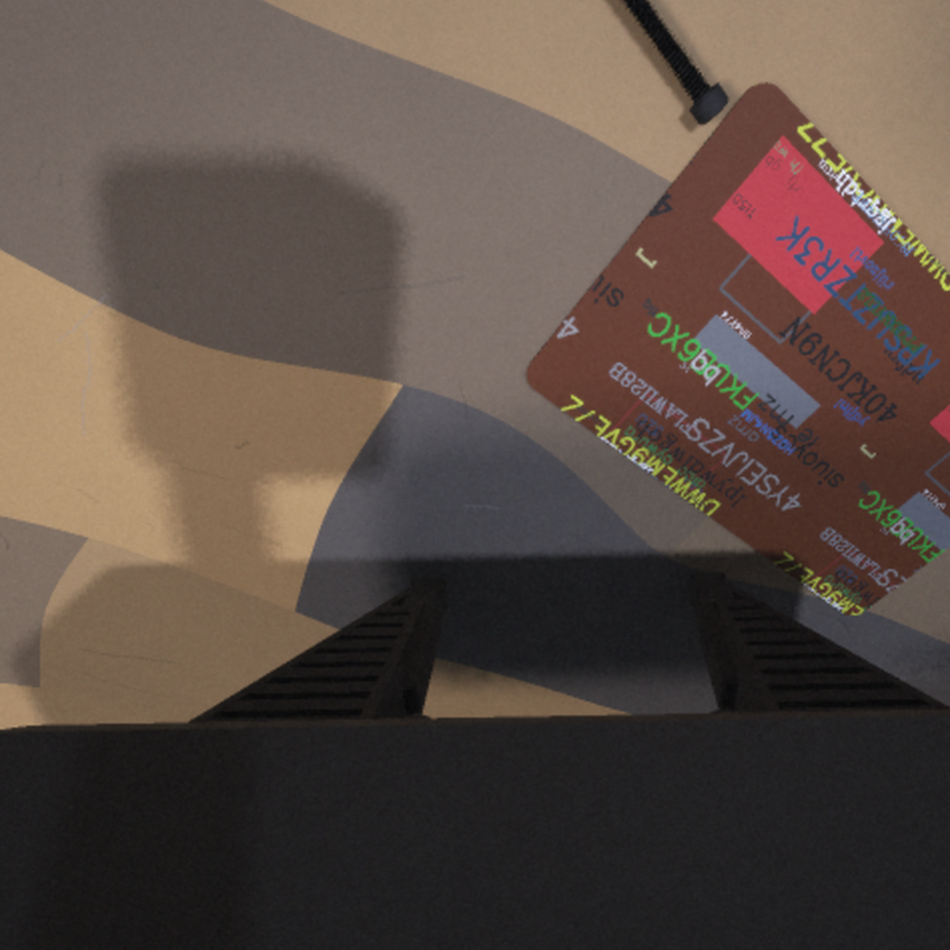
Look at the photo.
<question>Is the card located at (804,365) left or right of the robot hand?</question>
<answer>Right.</answer>
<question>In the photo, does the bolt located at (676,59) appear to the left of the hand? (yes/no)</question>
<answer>No.</answer>
